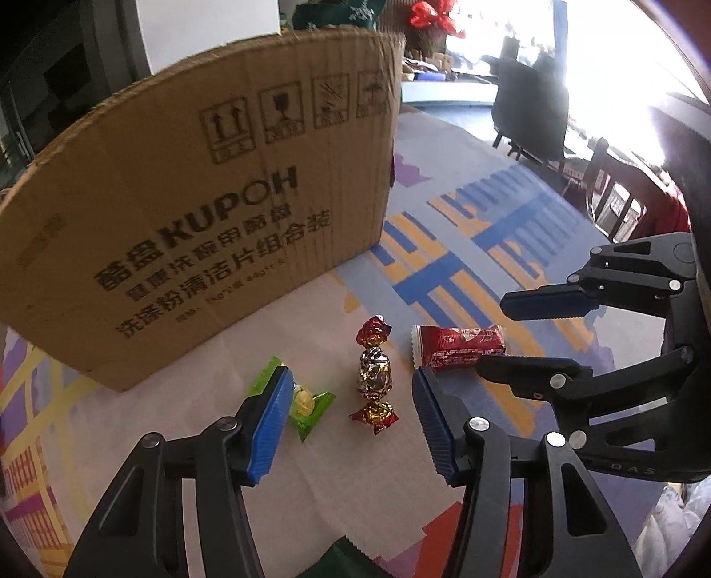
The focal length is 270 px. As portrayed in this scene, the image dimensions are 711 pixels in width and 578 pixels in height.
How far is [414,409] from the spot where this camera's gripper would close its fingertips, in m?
0.042

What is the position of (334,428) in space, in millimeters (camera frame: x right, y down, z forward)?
(-9, 67, 134)

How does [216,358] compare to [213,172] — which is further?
[216,358]

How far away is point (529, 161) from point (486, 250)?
1.983 meters

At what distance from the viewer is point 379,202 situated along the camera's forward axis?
155mm

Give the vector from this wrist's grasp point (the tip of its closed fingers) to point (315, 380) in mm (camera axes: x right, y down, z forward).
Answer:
(-20, 9, 17)

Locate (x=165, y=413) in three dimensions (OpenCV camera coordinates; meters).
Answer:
(-0.117, 0.070, 0.132)

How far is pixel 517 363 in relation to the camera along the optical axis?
10.0 centimetres

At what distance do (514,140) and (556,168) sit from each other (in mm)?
358

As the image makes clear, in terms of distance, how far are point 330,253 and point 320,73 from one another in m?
0.108

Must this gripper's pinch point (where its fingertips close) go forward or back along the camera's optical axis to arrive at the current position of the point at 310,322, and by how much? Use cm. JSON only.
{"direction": "forward", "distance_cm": 3.5}

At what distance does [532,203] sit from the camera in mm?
234

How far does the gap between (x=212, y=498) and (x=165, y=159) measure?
0.328 feet

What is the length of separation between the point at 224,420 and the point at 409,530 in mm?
111

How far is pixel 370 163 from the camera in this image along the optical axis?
125mm

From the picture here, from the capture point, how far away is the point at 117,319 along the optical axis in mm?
95

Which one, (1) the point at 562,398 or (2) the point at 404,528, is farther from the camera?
(2) the point at 404,528

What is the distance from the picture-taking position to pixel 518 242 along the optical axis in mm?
203

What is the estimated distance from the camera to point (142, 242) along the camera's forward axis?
0.082 metres

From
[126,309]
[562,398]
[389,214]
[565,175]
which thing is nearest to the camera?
[562,398]

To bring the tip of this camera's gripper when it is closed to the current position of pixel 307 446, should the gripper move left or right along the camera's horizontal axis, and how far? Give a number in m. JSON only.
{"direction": "left", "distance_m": 0.023}

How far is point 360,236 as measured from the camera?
17.2 cm

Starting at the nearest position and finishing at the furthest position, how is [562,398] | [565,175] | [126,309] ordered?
[562,398], [126,309], [565,175]

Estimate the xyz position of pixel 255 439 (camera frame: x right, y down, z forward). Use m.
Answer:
(-0.029, 0.041, 0.071)

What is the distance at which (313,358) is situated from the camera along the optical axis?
154 millimetres

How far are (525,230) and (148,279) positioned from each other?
11.07 inches

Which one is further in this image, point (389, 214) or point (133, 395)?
point (389, 214)
